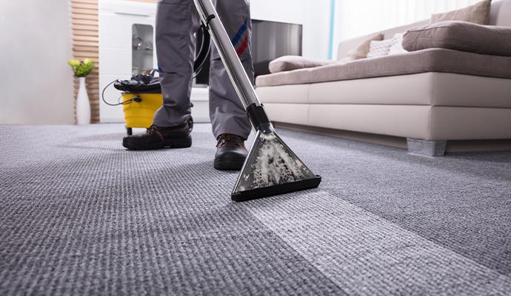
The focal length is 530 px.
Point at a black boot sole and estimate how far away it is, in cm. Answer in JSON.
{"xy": [158, 145], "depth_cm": 223.9}
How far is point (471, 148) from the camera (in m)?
2.416
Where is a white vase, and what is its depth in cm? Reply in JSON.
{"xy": [83, 104], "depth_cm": 416.7}
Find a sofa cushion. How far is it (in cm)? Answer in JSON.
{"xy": [295, 64], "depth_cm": 338.4}
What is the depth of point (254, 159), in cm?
149.2
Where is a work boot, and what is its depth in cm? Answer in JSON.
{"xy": [160, 138], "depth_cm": 223.7}
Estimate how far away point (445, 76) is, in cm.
218.4
